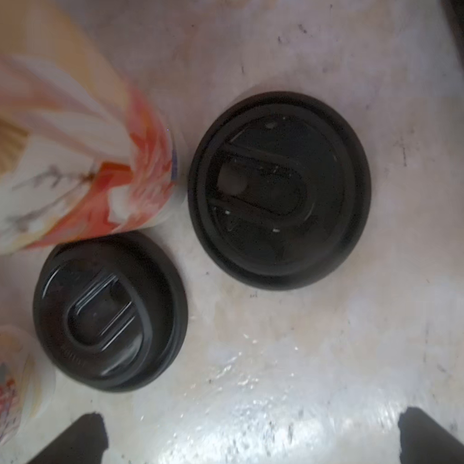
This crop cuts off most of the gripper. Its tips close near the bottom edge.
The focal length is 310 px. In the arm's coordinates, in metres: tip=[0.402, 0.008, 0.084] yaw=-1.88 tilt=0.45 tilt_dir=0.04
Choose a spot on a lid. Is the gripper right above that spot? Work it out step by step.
Lid: pixel (280, 170)
Spot straight below the gripper: (271, 357)
Error right in the image ≈ 0.005 m
Error up in the image ≈ 0.088 m
Image right, in the arm's axes = (cos(yaw), sin(yaw)) = (cos(-1.88), sin(-1.88)) = (-0.304, -0.953)
Image up, in the arm's axes = (-sin(yaw), cos(yaw)) = (0.953, -0.304)
Move = error right × image right + error up × image up = 0.005 × (-0.304, -0.953) + 0.088 × (0.953, -0.304) = (0.082, -0.032) m
New position = tip + move = (0.402, 0.008) + (0.082, -0.032) = (0.484, -0.024) m
Distance to move = √(0.082² + (-0.032)²) = 0.088 m
Lined up (within 0.02 m)? 0.088 ≥ 0.02, so no
